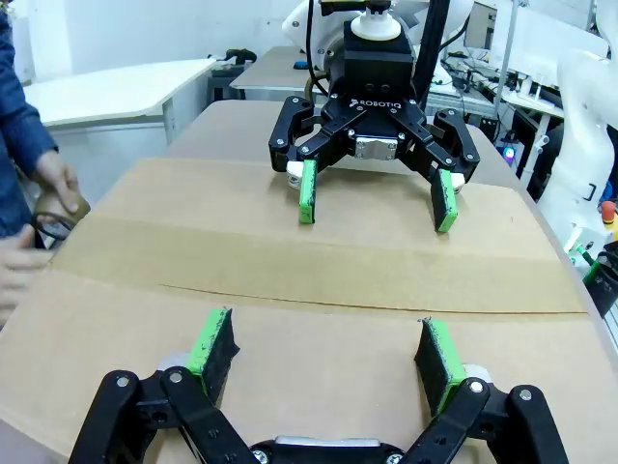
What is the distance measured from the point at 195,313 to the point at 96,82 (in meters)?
1.235

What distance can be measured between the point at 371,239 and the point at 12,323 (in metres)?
0.217

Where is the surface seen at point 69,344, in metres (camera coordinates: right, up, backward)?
(-0.111, -0.050, -0.130)

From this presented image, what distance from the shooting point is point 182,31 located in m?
2.296

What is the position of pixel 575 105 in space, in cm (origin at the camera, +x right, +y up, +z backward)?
(44.8, 22.0, -43.6)

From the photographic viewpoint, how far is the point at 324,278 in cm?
18.4

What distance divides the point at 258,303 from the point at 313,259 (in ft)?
0.143

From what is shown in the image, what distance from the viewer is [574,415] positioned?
10.9 cm

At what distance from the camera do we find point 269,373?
138 millimetres

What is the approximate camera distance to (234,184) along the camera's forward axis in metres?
0.261

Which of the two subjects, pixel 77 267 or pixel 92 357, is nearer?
pixel 92 357

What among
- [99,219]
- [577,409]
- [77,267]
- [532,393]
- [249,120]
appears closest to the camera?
[532,393]

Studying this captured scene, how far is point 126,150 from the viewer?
1.600 meters

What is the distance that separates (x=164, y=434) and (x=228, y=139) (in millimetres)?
525

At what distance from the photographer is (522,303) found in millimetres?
175

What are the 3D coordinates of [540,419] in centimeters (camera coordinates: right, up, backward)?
(6.5, -5.1, -7.3)

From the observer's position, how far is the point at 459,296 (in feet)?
0.589

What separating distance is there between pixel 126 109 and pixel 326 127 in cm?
70.2

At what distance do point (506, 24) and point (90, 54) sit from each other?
6.886ft

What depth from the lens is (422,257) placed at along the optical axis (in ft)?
0.669

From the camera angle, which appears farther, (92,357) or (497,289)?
(497,289)

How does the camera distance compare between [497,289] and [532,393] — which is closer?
[532,393]

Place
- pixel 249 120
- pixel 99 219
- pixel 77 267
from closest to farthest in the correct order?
pixel 77 267, pixel 99 219, pixel 249 120
